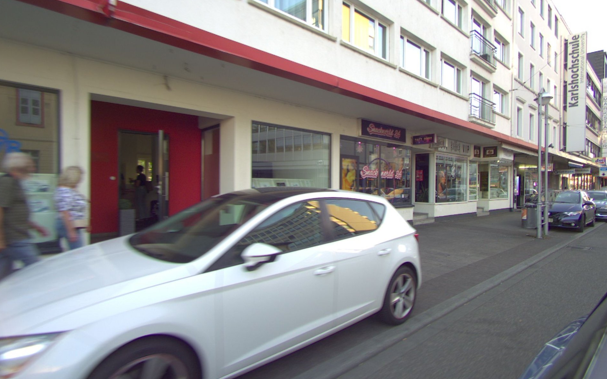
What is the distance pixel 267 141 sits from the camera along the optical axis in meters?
11.3

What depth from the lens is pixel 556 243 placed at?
8517 mm

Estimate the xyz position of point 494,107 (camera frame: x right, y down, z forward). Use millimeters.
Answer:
(10047, -4177, 16766)

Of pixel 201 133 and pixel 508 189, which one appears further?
pixel 508 189

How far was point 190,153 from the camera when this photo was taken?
320 inches

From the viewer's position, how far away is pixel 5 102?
26.8 feet

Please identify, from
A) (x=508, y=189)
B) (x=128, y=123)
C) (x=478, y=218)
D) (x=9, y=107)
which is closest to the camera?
(x=128, y=123)

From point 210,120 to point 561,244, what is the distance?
946cm

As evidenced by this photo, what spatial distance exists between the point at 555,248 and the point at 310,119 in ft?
22.2

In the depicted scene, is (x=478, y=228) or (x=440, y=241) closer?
(x=440, y=241)

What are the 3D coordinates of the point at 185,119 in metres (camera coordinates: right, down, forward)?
(-3.01, -1.71, 8.01)

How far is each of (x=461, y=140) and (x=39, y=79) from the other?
14.1 meters

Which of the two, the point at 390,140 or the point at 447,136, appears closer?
the point at 390,140

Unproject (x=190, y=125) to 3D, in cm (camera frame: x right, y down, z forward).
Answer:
(-290, -159, 812)

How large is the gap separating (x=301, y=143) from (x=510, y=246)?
6.19 metres

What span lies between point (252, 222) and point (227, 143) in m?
3.63

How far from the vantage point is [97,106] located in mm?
6773

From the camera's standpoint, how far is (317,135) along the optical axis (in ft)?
30.6

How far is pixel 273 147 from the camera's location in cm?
1096

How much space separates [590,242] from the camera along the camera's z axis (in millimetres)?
8846

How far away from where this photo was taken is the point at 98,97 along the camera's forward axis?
5435 mm

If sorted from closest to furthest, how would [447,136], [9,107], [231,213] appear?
[231,213] → [9,107] → [447,136]

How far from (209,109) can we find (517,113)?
20.0 m
